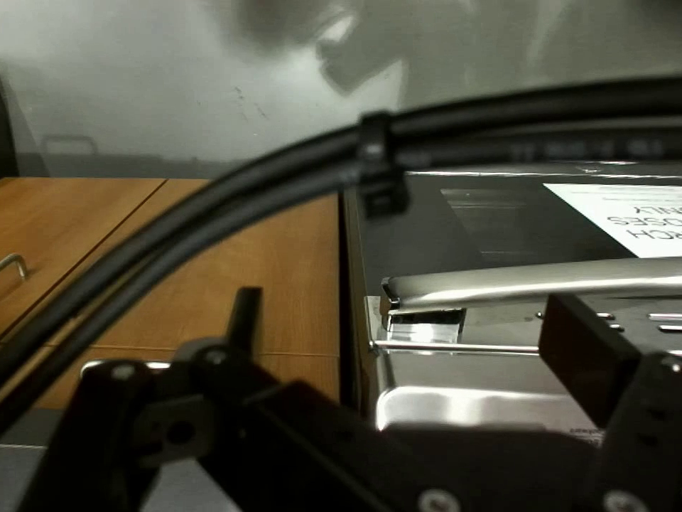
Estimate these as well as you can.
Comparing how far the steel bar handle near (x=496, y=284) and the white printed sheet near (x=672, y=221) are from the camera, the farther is the white printed sheet.
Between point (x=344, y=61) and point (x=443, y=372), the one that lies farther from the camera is point (x=344, y=61).
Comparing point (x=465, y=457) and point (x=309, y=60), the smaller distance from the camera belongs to point (x=465, y=457).
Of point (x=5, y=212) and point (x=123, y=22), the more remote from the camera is point (x=123, y=22).
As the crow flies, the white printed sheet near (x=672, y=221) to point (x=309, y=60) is 76 centimetres.
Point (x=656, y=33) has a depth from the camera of 104 centimetres.
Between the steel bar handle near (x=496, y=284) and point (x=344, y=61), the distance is 84 centimetres.
